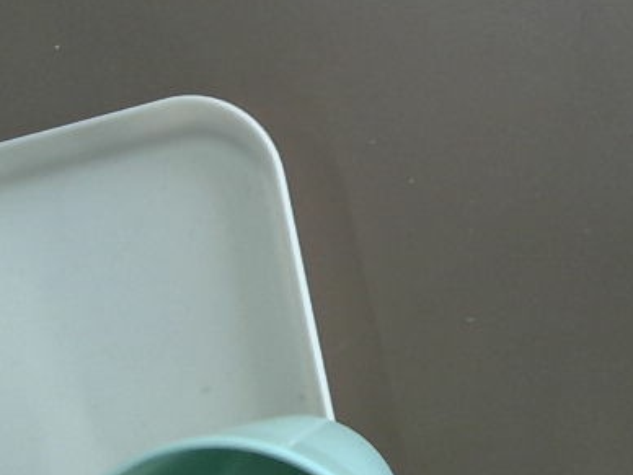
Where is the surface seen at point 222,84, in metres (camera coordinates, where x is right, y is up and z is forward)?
(-0.033, 0.054, 0.267)

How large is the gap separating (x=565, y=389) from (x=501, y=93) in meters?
0.096

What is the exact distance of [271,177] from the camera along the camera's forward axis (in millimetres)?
256

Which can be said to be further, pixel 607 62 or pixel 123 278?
pixel 123 278

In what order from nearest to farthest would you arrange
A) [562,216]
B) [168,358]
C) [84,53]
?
[562,216]
[168,358]
[84,53]

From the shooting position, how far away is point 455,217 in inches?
9.60

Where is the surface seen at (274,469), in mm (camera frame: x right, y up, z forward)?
(-13, -71, 237)

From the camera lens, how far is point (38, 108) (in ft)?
0.921

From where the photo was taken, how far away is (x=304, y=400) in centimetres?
24.7

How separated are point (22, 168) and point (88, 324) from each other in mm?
63

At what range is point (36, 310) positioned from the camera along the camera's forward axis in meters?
0.271

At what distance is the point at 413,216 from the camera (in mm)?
247

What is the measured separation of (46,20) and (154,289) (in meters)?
0.111

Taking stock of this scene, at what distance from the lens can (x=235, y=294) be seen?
0.840 ft

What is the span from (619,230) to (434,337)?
67 millimetres

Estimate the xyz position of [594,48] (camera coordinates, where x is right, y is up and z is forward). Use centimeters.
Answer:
(9.1, 6.2, 24.0)

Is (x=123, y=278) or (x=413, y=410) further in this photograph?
(x=123, y=278)

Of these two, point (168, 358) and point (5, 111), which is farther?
point (5, 111)

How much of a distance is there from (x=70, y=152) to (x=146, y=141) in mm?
29

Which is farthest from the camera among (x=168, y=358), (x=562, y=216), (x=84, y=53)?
(x=84, y=53)

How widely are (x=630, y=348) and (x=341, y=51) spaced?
13.5 centimetres

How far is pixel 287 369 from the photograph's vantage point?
0.249 meters

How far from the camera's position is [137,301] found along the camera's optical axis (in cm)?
26.3
